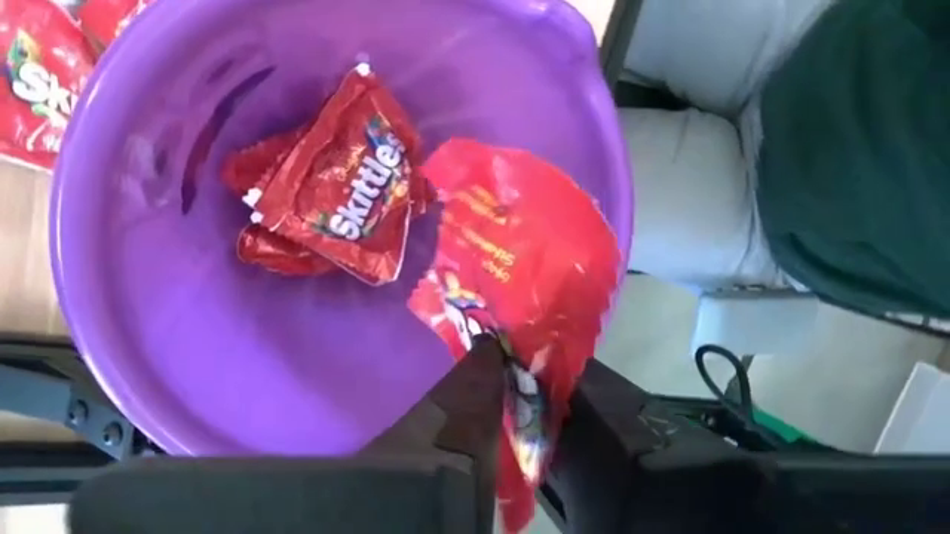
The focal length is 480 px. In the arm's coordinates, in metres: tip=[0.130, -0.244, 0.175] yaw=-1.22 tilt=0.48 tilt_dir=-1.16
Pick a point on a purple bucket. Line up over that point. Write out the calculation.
Purple bucket: pixel (178, 356)
Going straight down, the gripper lands at: (379, 241)
Error right in the image ≈ -0.075 m
Error up in the image ≈ -0.015 m
Image right, in the arm's axes = (cos(yaw), sin(yaw)) = (cos(-1.22), sin(-1.22)) = (0.344, -0.939)
Image up, in the arm's axes = (-sin(yaw), cos(yaw)) = (0.939, 0.344)
Move = error right · image right + error up · image up = -0.075 · (0.344, -0.939) + (-0.015) · (0.939, 0.344) = (-0.040, 0.065) m
Target = tip + move = (0.130, -0.244) + (-0.040, 0.065) = (0.090, -0.179) m
Distance to move = √((-0.040)² + 0.065²) = 0.076 m
Lined up already (within 0.02 m)? 0.076 ≥ 0.02, so no
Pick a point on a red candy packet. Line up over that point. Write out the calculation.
Red candy packet: pixel (520, 289)
Going straight down, the gripper lands at: (379, 241)
Error right in the image ≈ -0.009 m (measured in the arm's xy plane; from this camera angle, the point appears right of the landing spot)
Error up in the image ≈ 0.020 m (measured in the arm's xy plane; from this camera angle, the point appears below the landing spot)
Image right, in the arm's axes = (cos(yaw), sin(yaw)) = (cos(-1.22), sin(-1.22)) = (0.344, -0.939)
Image up, in the arm's axes = (-sin(yaw), cos(yaw)) = (0.939, 0.344)
Move = error right · image right + error up · image up = -0.009 · (0.344, -0.939) + 0.020 · (0.939, 0.344) = (0.016, 0.015) m
Target = tip + move = (0.130, -0.244) + (0.016, 0.015) = (0.146, -0.229) m
Distance to move = √(0.016² + 0.015²) = 0.022 m
Lined up already (within 0.02 m)? 0.022 ≥ 0.02, so no
